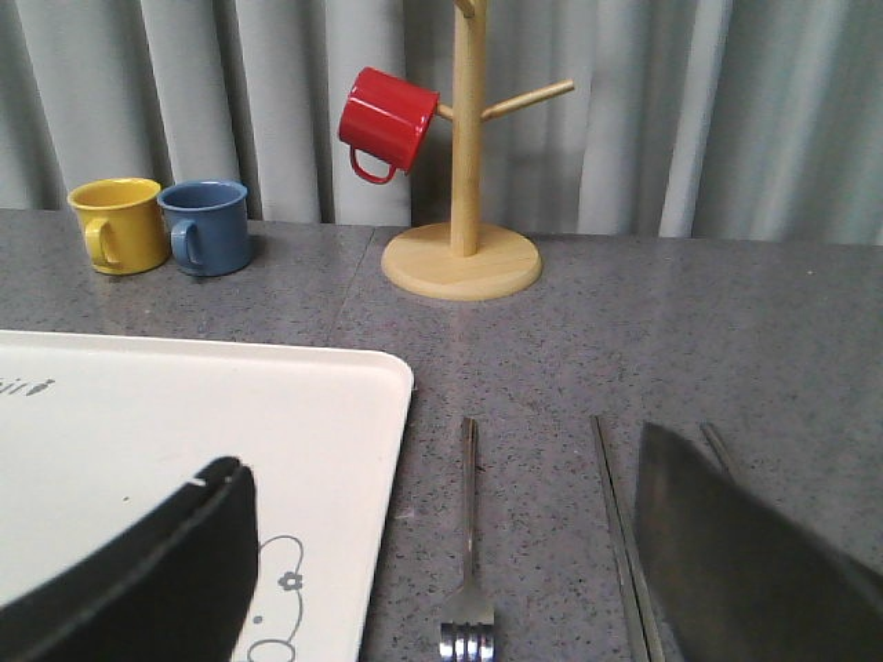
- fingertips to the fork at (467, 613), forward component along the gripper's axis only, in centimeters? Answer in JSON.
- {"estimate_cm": 15}
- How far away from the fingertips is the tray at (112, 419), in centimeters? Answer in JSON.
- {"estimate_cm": 38}
